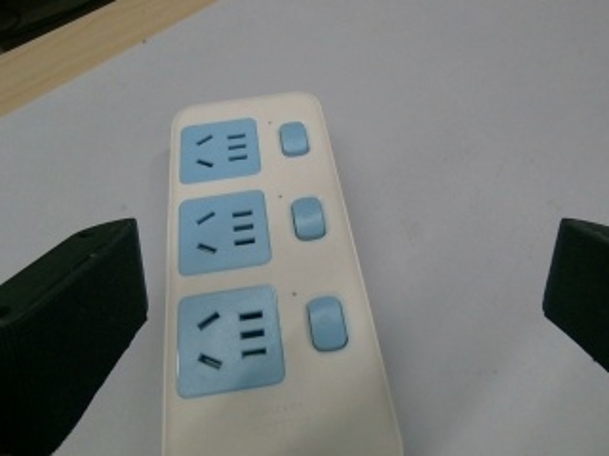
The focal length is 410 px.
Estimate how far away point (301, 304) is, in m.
0.142
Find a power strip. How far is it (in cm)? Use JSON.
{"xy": [263, 276], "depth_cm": 14.8}
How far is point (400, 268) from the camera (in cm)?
17.9
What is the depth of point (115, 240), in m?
0.080
